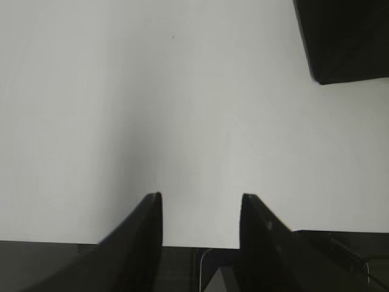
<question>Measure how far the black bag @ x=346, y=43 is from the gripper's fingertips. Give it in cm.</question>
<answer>about 28.7 cm</answer>
